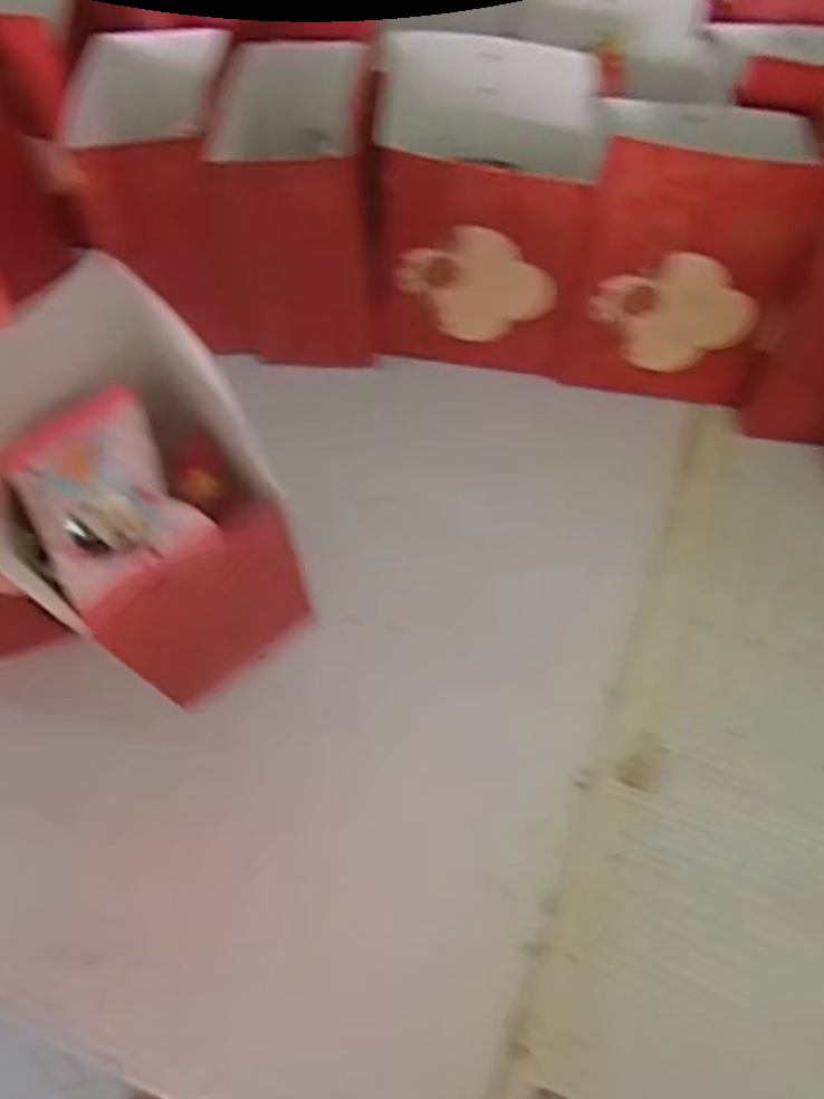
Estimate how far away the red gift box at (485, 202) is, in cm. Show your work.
Edges: (485, 35), (485, 367)
Physical size ≈ 17.5 cm
Size in pixels = 367 - 35 = 332 px
Focal length ≈ 880 px
Distance from the camera = focal length × physical size / size in pixels = 880 × 17.5 / 332 = 46.4 cm
